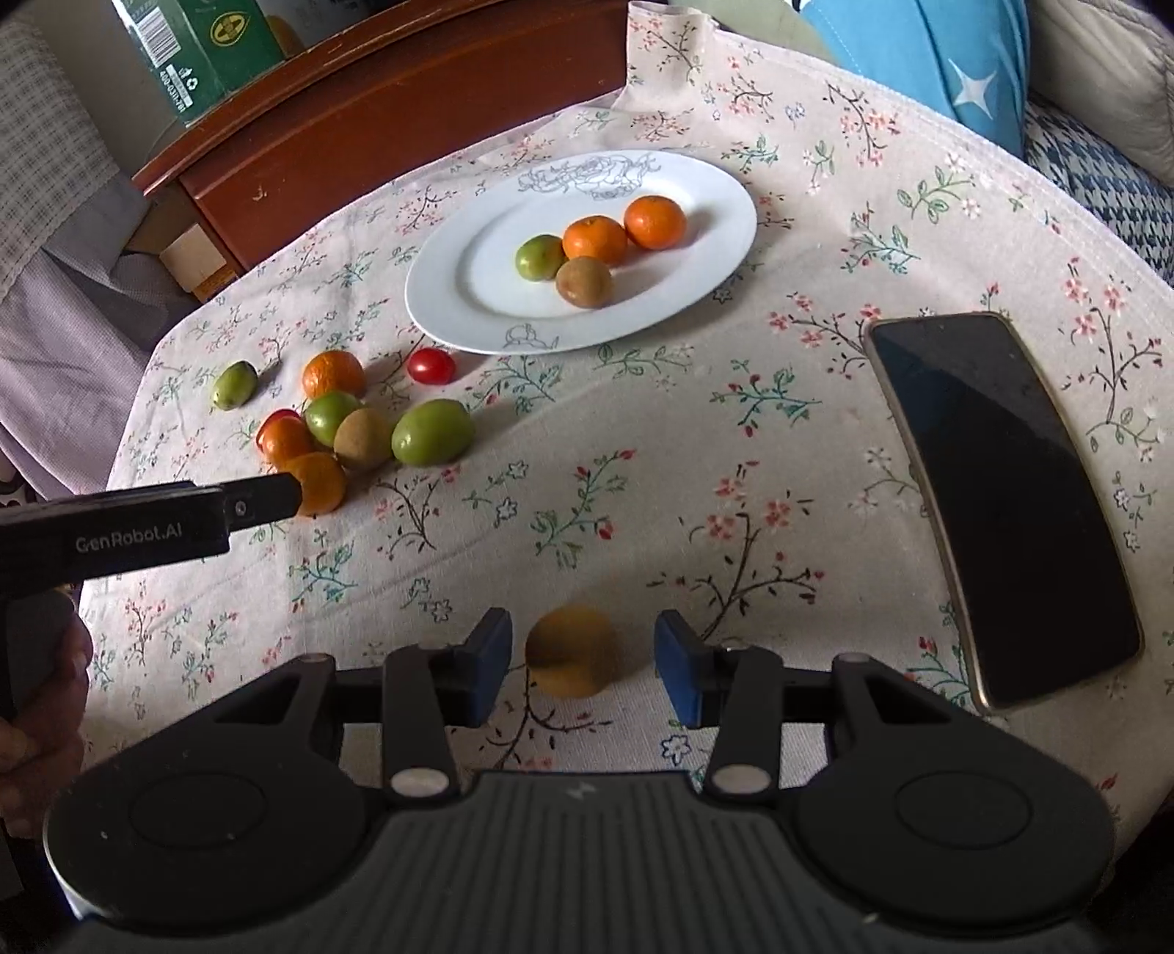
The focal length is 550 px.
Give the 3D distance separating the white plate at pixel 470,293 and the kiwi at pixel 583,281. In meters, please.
0.081
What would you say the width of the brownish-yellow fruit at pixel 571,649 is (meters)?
0.028
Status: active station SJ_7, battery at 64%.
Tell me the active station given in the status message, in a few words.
Station SJ_7
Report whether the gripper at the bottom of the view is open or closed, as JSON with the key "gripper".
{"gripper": "open"}
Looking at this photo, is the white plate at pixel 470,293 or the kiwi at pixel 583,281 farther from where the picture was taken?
white plate
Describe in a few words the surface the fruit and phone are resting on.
A pale cloth with a floral print
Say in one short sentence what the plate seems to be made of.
The plate seems to be made of glazed ceramic.
